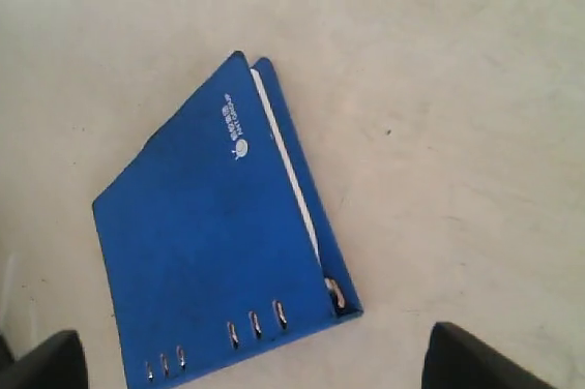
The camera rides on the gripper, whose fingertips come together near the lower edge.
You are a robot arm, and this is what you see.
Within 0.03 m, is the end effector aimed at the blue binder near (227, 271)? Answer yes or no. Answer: no
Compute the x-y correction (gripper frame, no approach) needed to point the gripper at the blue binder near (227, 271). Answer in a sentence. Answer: It's 0.013 m left and 0.045 m down.
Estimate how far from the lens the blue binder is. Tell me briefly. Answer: 0.277 m or so.
